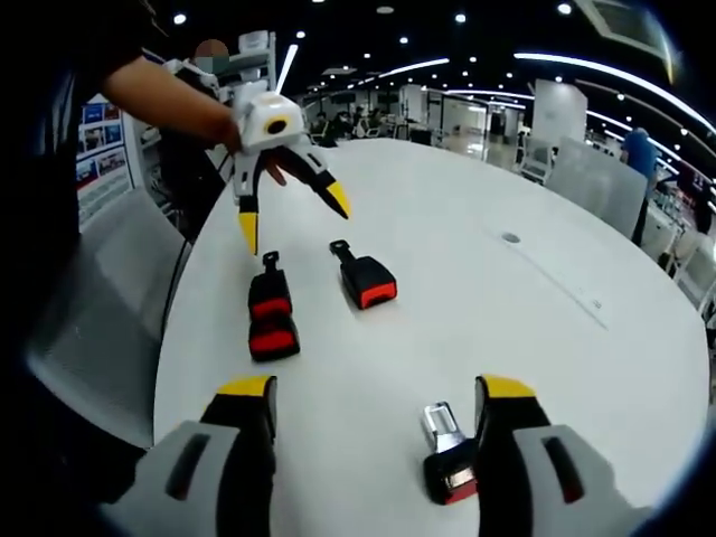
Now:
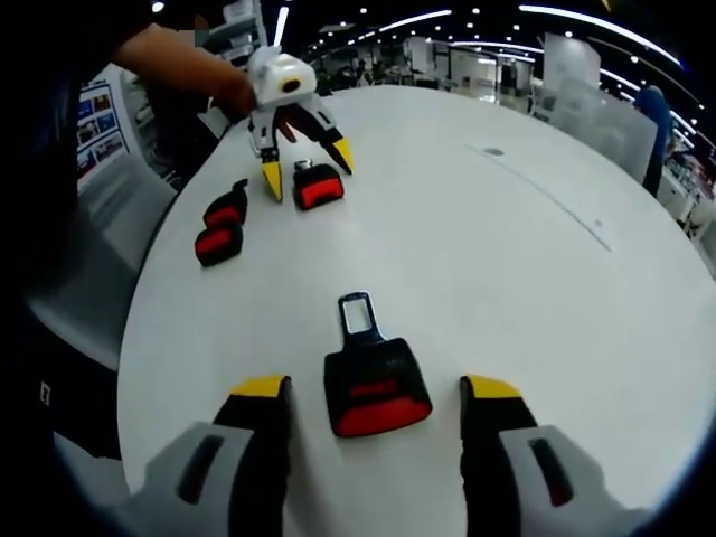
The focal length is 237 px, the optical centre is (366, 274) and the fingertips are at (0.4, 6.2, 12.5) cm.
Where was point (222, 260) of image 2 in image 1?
[281, 357]
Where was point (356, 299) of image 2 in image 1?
[437, 406]
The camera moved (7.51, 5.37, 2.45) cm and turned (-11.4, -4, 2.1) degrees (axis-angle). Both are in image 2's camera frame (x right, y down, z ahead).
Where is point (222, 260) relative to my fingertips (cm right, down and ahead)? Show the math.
Match in image 1: (281, 357)
Lens distortion: too large to triangulate
Depth ≈ 20.5 cm
Right of the camera ≈ -14.5 cm
Down from the camera ≈ -1.4 cm
From the fingertips = (right, down, depth) - fingertips = (-14.5, -1.4, 20.5) - (0.4, 6.2, 12.5) = (-14.9, -7.6, 8.0) cm
Is that point where the fingertips would close? no
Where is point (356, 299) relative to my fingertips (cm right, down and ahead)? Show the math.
Match in image 1: (437, 406)
Lens distortion: too large to triangulate
Depth ≈ 16.4 cm
Right of the camera = (x - centre x) · depth / focal length = (356 - 366) · 16.4 / 237 = -0.7 cm
Down from the camera = (y - centre y) · depth / focal length = (299 - 274) · 16.4 / 237 = 1.7 cm
From the fingertips = (right, down, depth) - fingertips = (-0.7, 1.7, 16.4) - (0.4, 6.2, 12.5) = (-1.1, -4.5, 3.9) cm
Is that point where the fingertips would close? no
